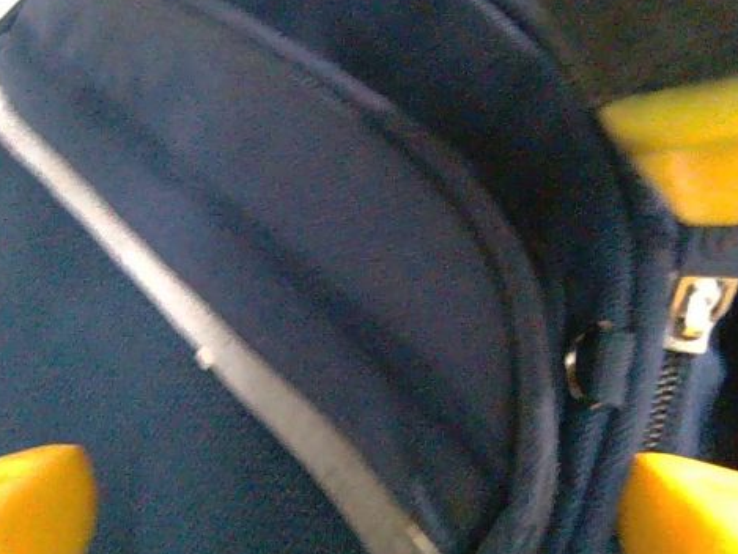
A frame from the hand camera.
the backpack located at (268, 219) side relative to gripper (left/right): Left.
the backpack distance from lens: 122 millimeters.
Fingers up or down in cam image for the backpack: Up.
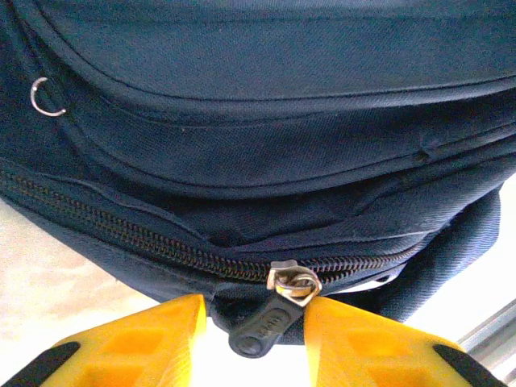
the backpack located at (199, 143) side relative to gripper (left/right): Left.
the zipper located at (131, 235) distance from lens: 94 millimeters.
Fingers up or down in cam image for the zip slider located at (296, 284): Up.
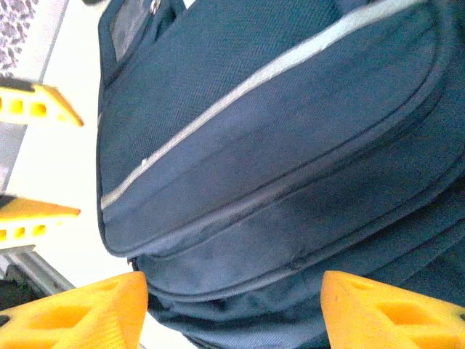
the backpack located at (281, 138) side relative to gripper (left/right): Right.
the backpack located at (281, 138) distance from lens: 137 millimeters.
Fingers up or down in cam image for the backpack located at (281, 138): Up.
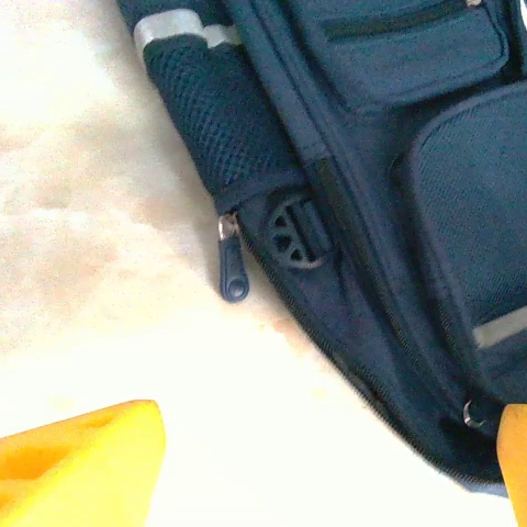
the zip slider located at (233, 275) side relative to gripper (left/right): Left.
the zip slider located at (233, 275) distance from lens: 194 millimeters.
Fingers up or down in cam image for the zipper located at (377, 24): Up.
